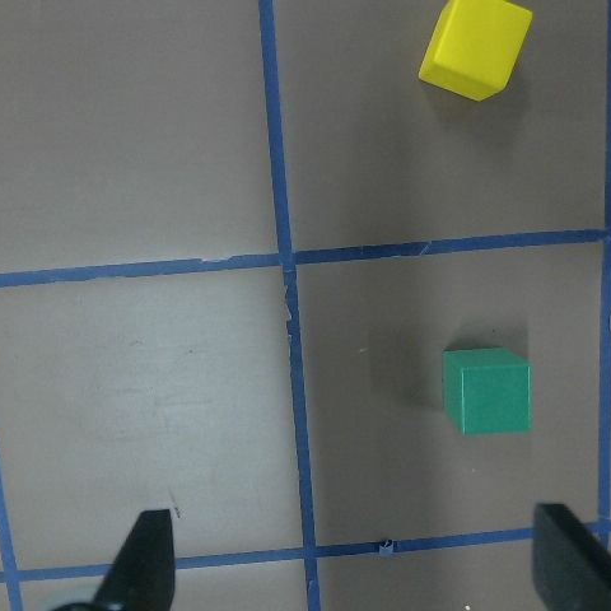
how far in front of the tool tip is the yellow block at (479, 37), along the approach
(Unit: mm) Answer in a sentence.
The forward offset of the yellow block at (479, 37) from the gripper's fingertips along the gripper's axis is 233 millimeters.
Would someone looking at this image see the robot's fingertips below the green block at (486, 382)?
Yes.
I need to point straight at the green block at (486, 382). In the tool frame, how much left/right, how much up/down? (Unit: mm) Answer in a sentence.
To line the gripper up with the green block at (486, 382) in its own frame, it should move 113 millimeters to the right and 22 millimeters down.
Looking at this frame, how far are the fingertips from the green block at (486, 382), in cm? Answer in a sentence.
The green block at (486, 382) sits 27.3 centimeters from the gripper's fingertips.
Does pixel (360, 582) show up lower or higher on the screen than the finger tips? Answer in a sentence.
Pixel (360, 582) is lower in the picture.
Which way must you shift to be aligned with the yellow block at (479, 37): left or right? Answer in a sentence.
The yellow block at (479, 37) is positioned to the gripper's right.
